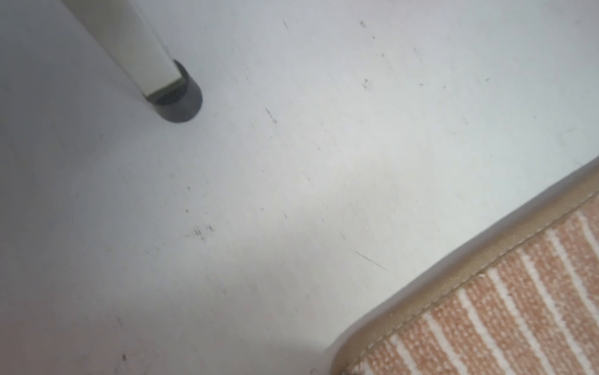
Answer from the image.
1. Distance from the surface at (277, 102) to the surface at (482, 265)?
~9.8 centimetres
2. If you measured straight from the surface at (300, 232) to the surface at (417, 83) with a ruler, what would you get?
That's roughly 7.4 centimetres.
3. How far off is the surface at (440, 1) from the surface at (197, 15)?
Around 9.9 centimetres, point to point.
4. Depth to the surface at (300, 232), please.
Somewhere near 10.7 centimetres.
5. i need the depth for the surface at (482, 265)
Roughly 10.4 centimetres from the viewpoint.
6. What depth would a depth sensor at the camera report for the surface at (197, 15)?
Roughly 11.8 centimetres from the viewpoint.
